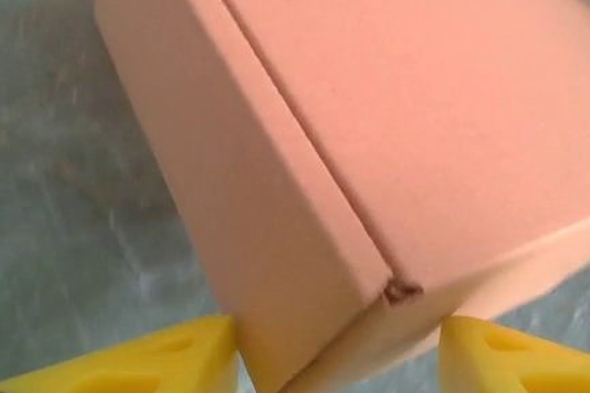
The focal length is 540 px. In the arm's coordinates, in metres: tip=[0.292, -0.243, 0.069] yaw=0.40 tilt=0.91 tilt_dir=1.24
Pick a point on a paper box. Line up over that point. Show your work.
Paper box: at (446, 114)
Where the gripper would land: (338, 341)
Gap right in the picture ~ 0.015 m
Gap up in the picture ~ 0.040 m
Picture right, in the arm's axes = (cos(yaw), sin(yaw)) = (cos(0.40), sin(0.40)) = (0.921, 0.389)
Picture up, in the arm's axes = (-sin(yaw), cos(yaw)) = (-0.389, 0.921)
Move = gap right * picture right + gap up * picture up = 0.015 * (0.921, 0.389) + 0.040 * (-0.389, 0.921) = (-0.002, 0.043) m
New position = tip + move = (0.292, -0.243) + (-0.002, 0.043) = (0.290, -0.200) m
Distance to move = sqrt((-0.002)**2 + 0.043**2) = 0.043 m
Lined up already (within 0.02 m)? 0.043 >= 0.02, so no
